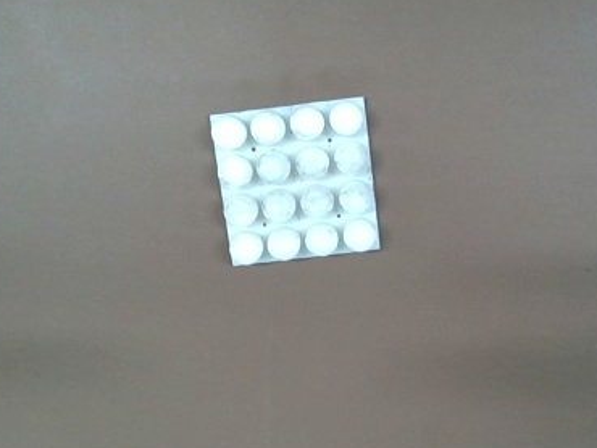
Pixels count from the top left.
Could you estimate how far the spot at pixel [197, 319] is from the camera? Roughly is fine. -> 55 centimeters.
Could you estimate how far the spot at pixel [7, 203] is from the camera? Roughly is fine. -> 55 centimeters.
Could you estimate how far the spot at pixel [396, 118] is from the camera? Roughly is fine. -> 52 centimeters.
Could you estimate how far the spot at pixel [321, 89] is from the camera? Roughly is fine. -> 52 centimeters.
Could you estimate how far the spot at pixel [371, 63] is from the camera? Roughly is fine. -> 51 centimeters.
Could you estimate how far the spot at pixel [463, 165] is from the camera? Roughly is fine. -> 52 centimeters.
